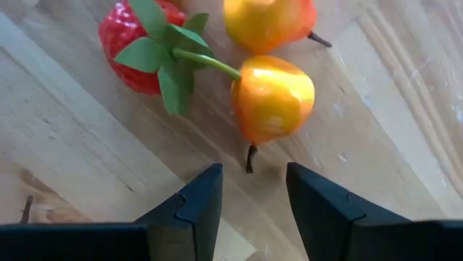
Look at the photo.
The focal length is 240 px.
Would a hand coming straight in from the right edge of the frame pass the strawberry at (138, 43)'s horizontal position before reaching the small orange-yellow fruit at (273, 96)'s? no
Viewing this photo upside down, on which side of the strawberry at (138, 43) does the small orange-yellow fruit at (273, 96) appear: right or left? left
